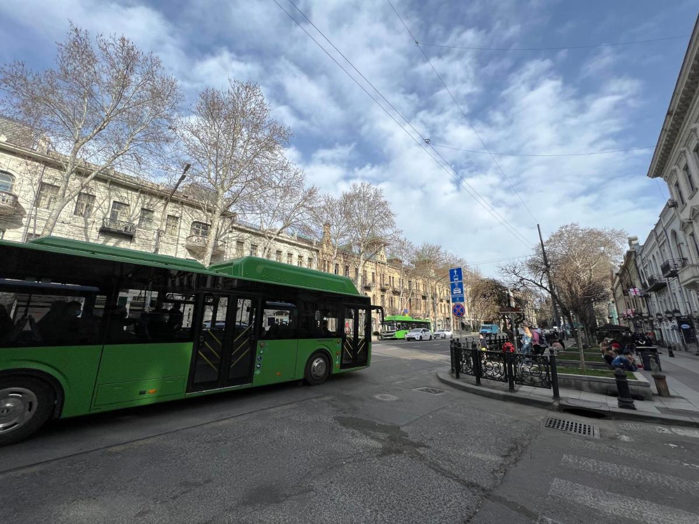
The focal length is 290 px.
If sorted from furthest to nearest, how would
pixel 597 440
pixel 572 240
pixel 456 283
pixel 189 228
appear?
pixel 572 240
pixel 189 228
pixel 456 283
pixel 597 440

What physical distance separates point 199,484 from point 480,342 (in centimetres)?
1357

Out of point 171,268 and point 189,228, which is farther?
point 189,228

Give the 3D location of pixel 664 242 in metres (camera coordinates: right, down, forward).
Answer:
(25.76, -1.59, 23.52)

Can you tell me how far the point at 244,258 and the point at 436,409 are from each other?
19.9 ft

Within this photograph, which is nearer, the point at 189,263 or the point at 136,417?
the point at 136,417

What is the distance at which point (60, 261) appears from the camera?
4770 millimetres

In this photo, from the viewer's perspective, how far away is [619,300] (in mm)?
59781

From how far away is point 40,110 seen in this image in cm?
1439

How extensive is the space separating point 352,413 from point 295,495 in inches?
123

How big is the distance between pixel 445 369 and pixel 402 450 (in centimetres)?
889

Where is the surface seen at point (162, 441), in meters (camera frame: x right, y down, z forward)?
(-2.80, 2.70, 4.32)

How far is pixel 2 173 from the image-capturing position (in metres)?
17.7

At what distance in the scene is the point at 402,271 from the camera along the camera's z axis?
49125 mm

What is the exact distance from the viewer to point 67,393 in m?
4.60

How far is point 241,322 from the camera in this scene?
6898 mm

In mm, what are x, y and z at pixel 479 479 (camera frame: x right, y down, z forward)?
(1568, 2620, 3467)

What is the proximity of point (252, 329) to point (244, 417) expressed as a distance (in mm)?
2101

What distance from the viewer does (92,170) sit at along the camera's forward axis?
19.4 m

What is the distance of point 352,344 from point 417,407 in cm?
373

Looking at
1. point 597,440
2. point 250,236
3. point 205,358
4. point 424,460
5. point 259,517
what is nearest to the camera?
point 259,517

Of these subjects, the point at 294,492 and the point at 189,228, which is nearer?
the point at 294,492

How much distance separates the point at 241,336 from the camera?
687 centimetres
